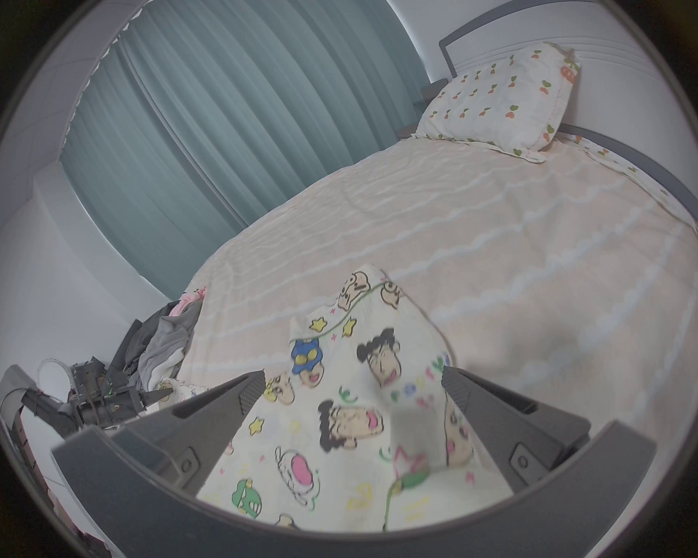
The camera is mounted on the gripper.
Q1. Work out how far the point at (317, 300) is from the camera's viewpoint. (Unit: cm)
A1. 26.9 cm

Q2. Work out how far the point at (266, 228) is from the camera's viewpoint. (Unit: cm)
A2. 80.3 cm

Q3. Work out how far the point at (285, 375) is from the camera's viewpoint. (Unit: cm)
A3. 17.9 cm

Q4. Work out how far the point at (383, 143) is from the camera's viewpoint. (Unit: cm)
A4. 113.4 cm

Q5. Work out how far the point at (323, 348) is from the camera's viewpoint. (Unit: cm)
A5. 19.7 cm

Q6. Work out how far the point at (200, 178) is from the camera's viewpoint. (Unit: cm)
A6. 107.9 cm

